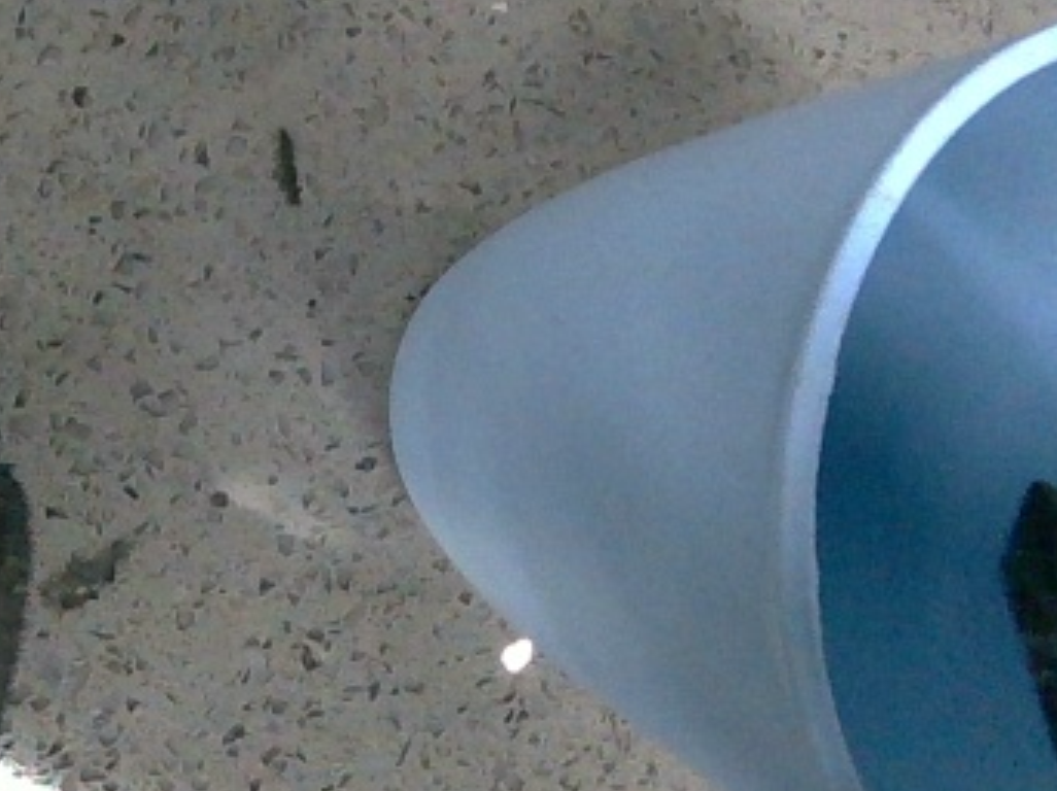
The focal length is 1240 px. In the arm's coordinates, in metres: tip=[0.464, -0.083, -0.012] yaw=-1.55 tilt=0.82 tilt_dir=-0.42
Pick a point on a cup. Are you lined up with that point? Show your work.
Cup: pixel (737, 461)
Spot straight below the gripper: (517, 516)
Offset right in the image ≈ 0.005 m
Offset up in the image ≈ 0.003 m
Image right, in the arm's axes = (cos(yaw), sin(yaw)) = (cos(-1.55), sin(-1.55)) = (0.021, -1.000)
Image up, in the arm's axes = (-sin(yaw), cos(yaw)) = (1.000, 0.021)
Move = offset right × image right + offset up × image up = 0.005 × (0.021, -1.000) + 0.003 × (1.000, 0.021) = (0.003, -0.005) m
Goal = tip + move = (0.464, -0.083) + (0.003, -0.005) = (0.467, -0.088) m
Length of the move = √(0.003² + (-0.005)²) = 0.006 m
Lined up (within 0.02 m)? 0.006 < 0.02, so yes
